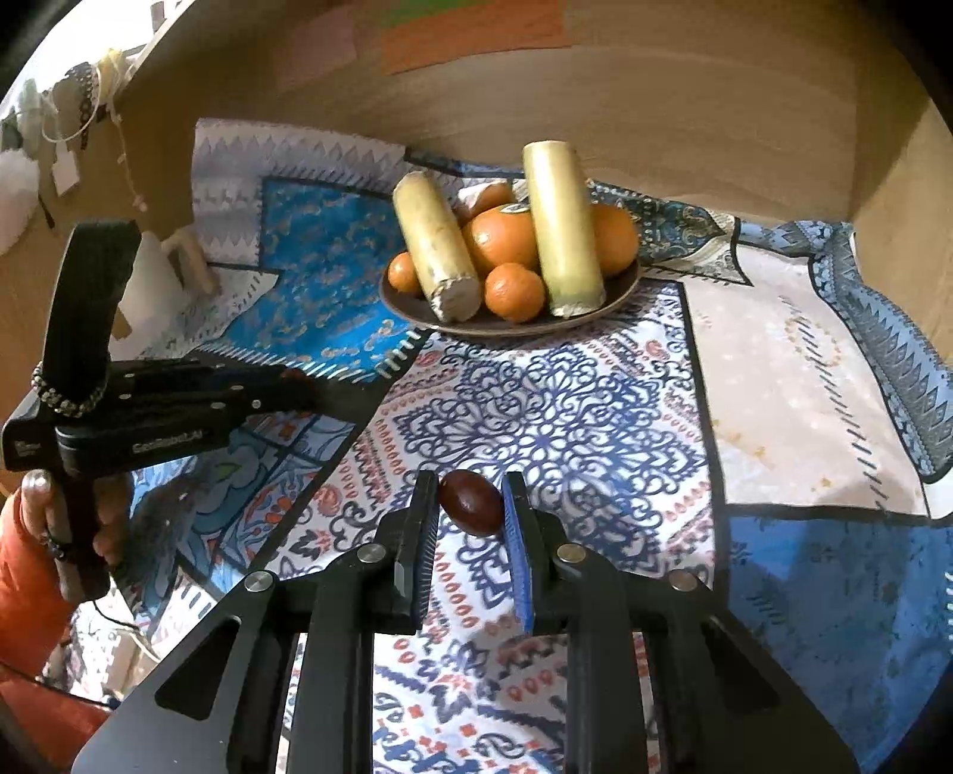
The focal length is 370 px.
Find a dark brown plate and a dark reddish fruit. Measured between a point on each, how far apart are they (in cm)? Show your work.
Dark brown plate: pixel (415, 310), depth: about 23.4 cm
Dark reddish fruit: pixel (471, 501), depth: about 11.3 cm
Gap in the image plane: about 9.5 cm
Depth gap = 23.4 - 11.3 = 12.1 cm
Distance = sqrt(gap in the image plane^2 + depth gap^2) = sqrt(9.5^2 + 12.1^2) = 15.4 cm
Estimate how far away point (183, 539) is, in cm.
13.9
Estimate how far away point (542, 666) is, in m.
0.087
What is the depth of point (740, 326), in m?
0.198
